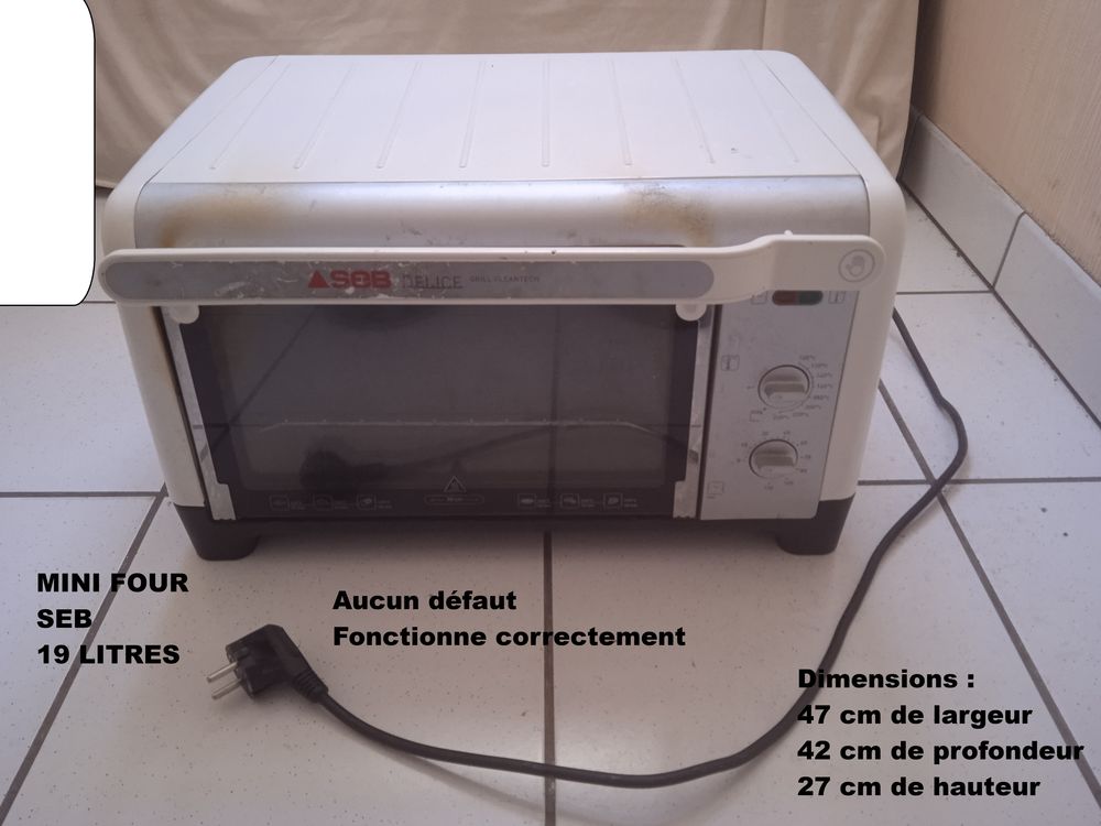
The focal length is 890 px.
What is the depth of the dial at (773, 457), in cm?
58.8
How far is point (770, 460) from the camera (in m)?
0.581
